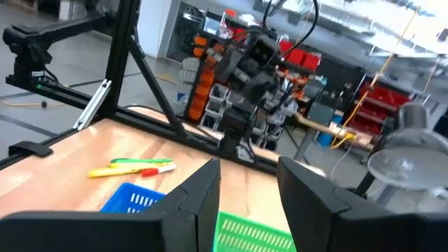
Q1. Seen from my wrist camera, is the blue bin at column 133, row 198 above or below my line, and how far? [cm] A rough figure will do. Just the number. Count down as positive.
A1. 17

Q2. How much more forward travel do the fingers need to be level with the blue bin at column 133, row 198? [cm] A rough figure will do. Just the number.
A2. 19

Q3. The blue bin at column 133, row 198 left of the gripper?
A3. yes

